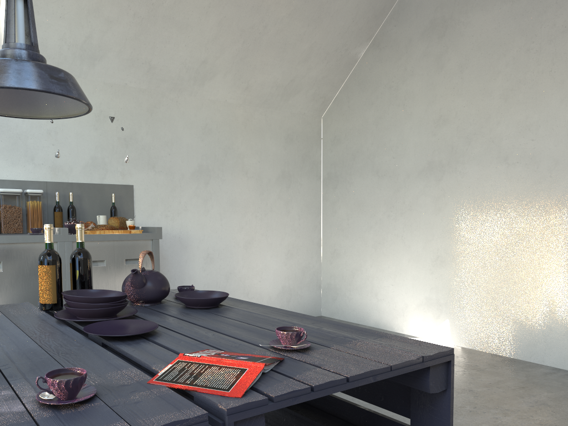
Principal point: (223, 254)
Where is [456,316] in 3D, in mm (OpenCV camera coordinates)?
(2122, 569, 4448)

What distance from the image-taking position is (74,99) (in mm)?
1465

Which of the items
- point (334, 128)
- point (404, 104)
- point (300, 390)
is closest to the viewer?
point (300, 390)

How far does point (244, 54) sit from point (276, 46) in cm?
33

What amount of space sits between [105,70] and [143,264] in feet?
5.61

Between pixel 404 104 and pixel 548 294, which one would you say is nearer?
pixel 548 294

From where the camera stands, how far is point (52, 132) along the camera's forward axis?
13.2 ft

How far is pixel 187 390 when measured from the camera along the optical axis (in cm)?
105

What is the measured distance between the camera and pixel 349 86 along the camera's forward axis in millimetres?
5353

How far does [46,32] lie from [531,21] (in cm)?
378

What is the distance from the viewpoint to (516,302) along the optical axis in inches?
158

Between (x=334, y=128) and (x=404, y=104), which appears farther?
(x=334, y=128)

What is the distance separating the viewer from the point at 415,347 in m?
1.37

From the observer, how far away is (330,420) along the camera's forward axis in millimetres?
1698

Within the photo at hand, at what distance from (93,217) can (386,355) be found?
3.39 m

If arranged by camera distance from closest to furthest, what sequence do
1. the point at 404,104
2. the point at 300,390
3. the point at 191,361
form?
the point at 300,390 < the point at 191,361 < the point at 404,104

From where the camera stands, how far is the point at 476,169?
422 cm

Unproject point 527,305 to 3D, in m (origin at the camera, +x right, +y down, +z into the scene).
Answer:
(2.46, 0.42, 3.94)

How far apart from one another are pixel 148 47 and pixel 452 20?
8.93 ft

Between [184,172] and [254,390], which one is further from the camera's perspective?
[184,172]

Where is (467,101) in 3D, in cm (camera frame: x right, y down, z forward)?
(216, -135, 426)

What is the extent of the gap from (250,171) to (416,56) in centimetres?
194

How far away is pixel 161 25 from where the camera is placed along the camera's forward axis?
404 centimetres
